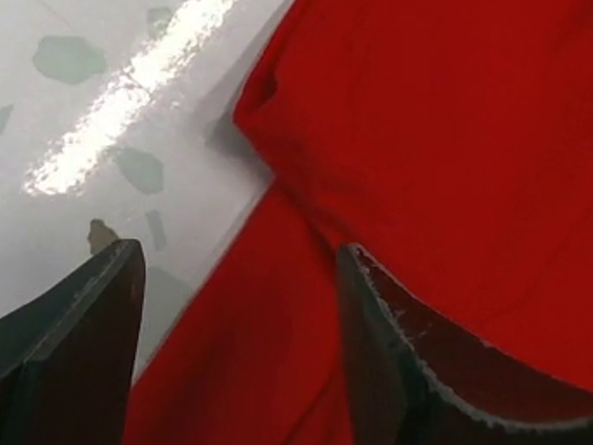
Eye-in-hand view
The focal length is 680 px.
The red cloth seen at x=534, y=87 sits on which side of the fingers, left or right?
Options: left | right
right

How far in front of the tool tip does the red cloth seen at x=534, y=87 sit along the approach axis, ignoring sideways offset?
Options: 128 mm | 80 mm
80 mm

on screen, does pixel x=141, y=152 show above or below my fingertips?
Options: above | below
above

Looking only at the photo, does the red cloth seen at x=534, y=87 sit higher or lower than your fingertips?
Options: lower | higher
higher

